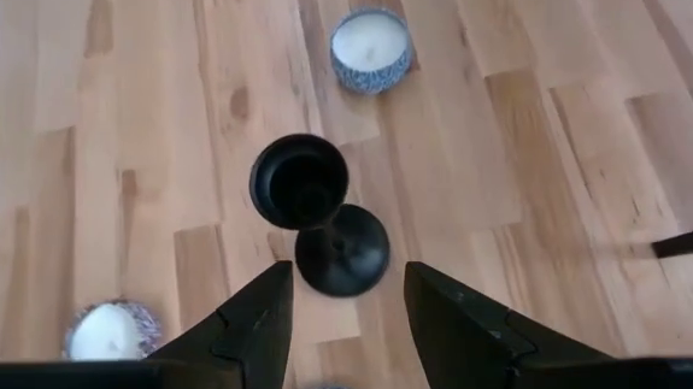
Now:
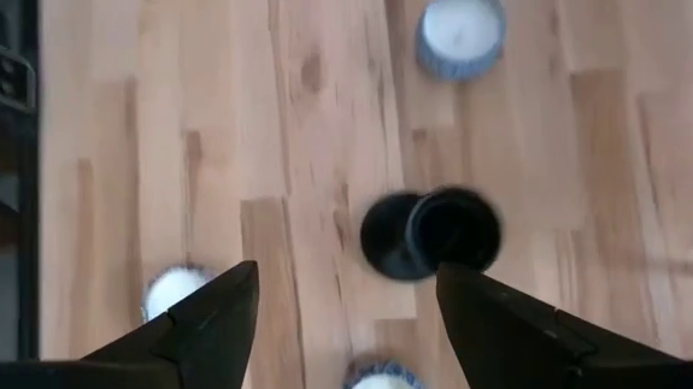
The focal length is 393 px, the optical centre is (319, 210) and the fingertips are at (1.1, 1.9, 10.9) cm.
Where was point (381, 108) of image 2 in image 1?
[307, 128]
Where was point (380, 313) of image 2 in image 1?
[322, 335]
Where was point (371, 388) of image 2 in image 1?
out of view
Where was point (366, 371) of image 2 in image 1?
out of view
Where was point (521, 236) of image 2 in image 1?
[460, 238]
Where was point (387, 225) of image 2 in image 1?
[320, 241]
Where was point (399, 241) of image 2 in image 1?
[333, 254]
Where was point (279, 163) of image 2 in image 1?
[211, 191]
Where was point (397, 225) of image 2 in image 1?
[330, 239]
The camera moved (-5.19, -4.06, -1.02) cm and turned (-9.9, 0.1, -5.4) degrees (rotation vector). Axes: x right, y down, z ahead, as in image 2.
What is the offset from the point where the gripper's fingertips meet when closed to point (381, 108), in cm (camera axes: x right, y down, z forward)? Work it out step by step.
Same point in image 1: (307, 128)
Lens distortion: small
With the camera's turn undone = (307, 128) rotated by (9.9, -0.1, 5.4) degrees = (317, 53)
Parallax in x = 317 - 381 = -64 px
Pixels from centre = 317 - 319 = -2 px
Depth = (focal length · move right - pixels from centre · move ahead) / parallax = (393 · (-5.19) - (-2) · (-1.02)) / (-64) = (-2039.67 - 2.04) / (-64) = -2041.71 / (-64) = 31.9 cm
Right of the camera = (x - centre x) · depth / focal length = (381 - 319) · 31.9 / 393 = 5.0 cm
Down from the camera = (y - centre y) · depth / focal length = (108 - 210) · 31.9 / 393 = -8.3 cm
From the fingertips = (right, down, depth) - fingertips = (5.0, -8.3, 31.9) - (1.1, 1.9, 10.9) = (3.9, -10.2, 21.0) cm
Is that point where the fingertips would close? no
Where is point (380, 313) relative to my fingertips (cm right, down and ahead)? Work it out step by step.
Same point in image 1: (322, 335)
Lens distortion: small
With the camera's turn undone = (322, 335) rotated by (9.9, -0.1, 5.4) degrees = (313, 263)
Parallax in x = 313 - 380 = -67 px
Pixels from centre = 313 - 319 = -6 px
Depth = (focal length · move right - pixels from centre · move ahead) / parallax = (393 · (-5.19) - (-6) · (-1.02)) / (-67) = (-2039.67 - 6.12) / (-67) = -2045.79 / (-67) = 30.5 cm
Right of the camera = (x - centre x) · depth / focal length = (380 - 319) · 30.5 / 393 = 4.7 cm
Down from the camera = (y - centre y) · depth / focal length = (313 - 210) · 30.5 / 393 = 8.0 cm
From the fingertips = (right, down, depth) - fingertips = (4.7, 8.0, 30.5) - (1.1, 1.9, 10.9) = (3.6, 6.1, 19.6) cm
Is that point where the fingertips would close? no
